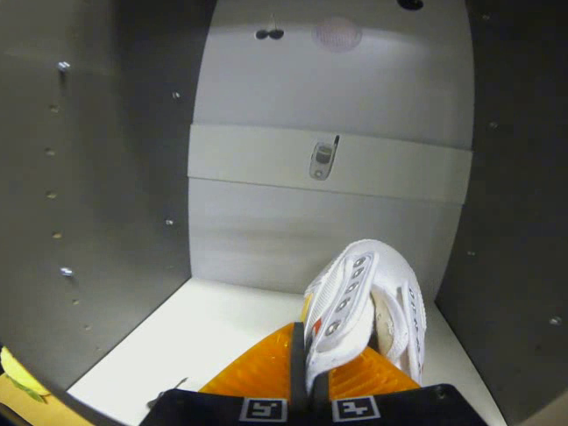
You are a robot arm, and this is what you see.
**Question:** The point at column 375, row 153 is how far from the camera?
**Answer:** Depth: 29.9 cm.

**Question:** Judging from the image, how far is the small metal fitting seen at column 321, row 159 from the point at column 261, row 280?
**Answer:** Just about 19.2 cm.

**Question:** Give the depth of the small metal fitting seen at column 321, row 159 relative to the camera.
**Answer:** It's 31.1 cm away.

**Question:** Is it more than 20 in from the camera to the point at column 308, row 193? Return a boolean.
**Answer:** False

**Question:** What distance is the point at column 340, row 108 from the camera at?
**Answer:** Estimated at 29.5 cm.

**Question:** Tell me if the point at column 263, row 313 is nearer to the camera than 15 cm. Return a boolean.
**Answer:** False

